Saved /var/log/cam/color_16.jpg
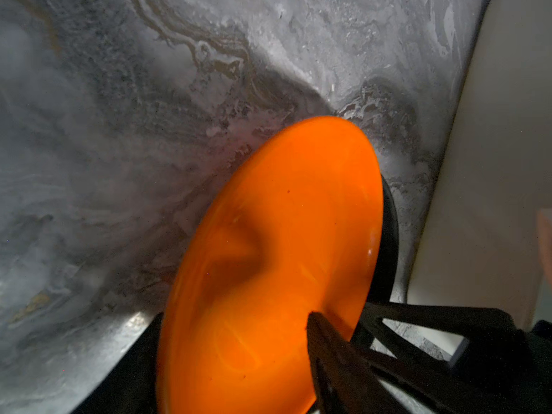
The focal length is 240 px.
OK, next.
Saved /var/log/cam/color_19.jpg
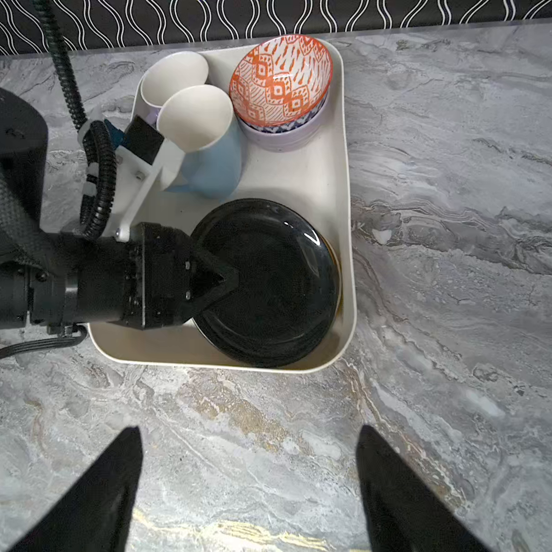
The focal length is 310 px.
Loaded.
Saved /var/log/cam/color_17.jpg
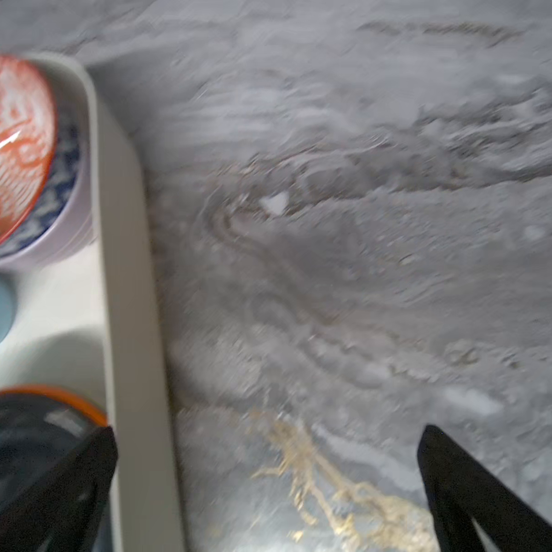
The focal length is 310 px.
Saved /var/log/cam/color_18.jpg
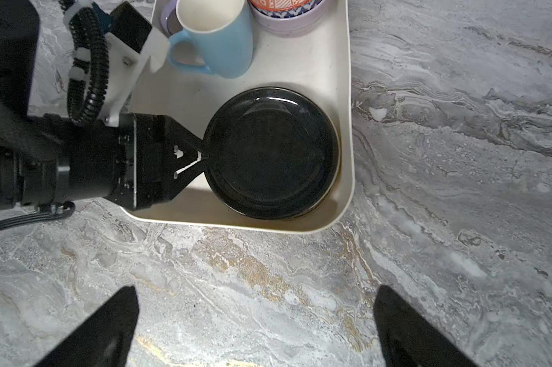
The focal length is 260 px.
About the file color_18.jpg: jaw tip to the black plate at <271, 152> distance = 21.3 cm
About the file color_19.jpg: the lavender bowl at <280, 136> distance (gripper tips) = 31.9 cm
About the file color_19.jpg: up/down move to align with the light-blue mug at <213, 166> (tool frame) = up by 2.7 cm
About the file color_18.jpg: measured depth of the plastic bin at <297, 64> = 36.9 cm
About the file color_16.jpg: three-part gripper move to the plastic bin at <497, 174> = right by 19.3 cm; up by 1.6 cm; forward by 10.0 cm
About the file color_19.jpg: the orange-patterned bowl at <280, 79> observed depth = 38.7 cm
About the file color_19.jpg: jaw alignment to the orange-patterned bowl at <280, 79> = right by 4.6 cm; up by 11.0 cm
